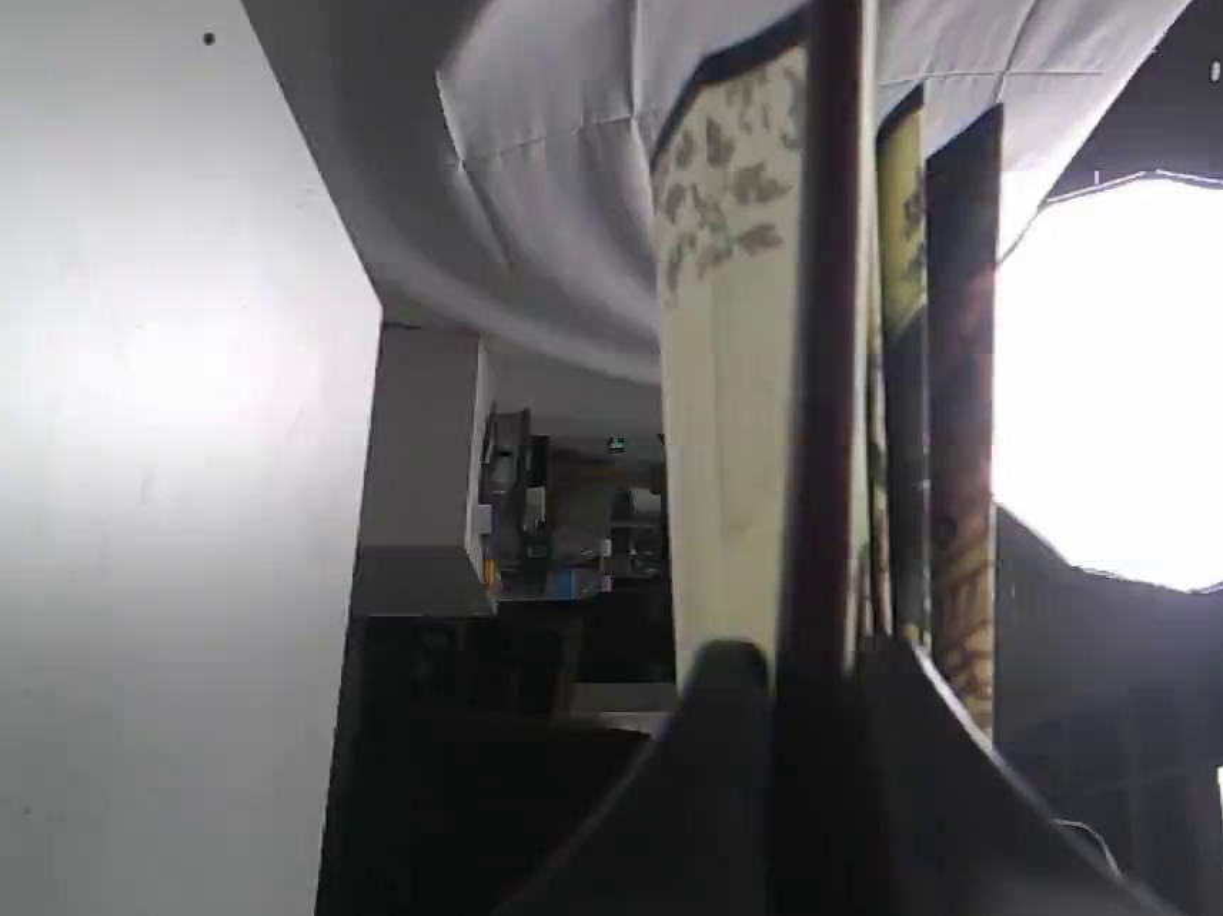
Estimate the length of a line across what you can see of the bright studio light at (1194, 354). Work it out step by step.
Actual size: about 84.1 cm
Edge pixels: (1160, 584), (1220, 185)
Size in the image = sqrt((1220 - 1160)^2 + (584 - 185)^2) = 403 px
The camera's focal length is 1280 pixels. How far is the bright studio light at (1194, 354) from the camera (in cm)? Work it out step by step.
Distance = focal length * actual size / size in the image = 1280 * 84.1 / 403 = 267.1 cm
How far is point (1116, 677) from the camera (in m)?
4.849
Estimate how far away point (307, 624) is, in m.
0.530
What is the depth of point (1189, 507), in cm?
267.2
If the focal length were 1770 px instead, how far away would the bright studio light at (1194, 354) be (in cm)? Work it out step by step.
Distance = focal length * actual size / size in the image = 1770 * 84.1 / 403 = 369.4 cm
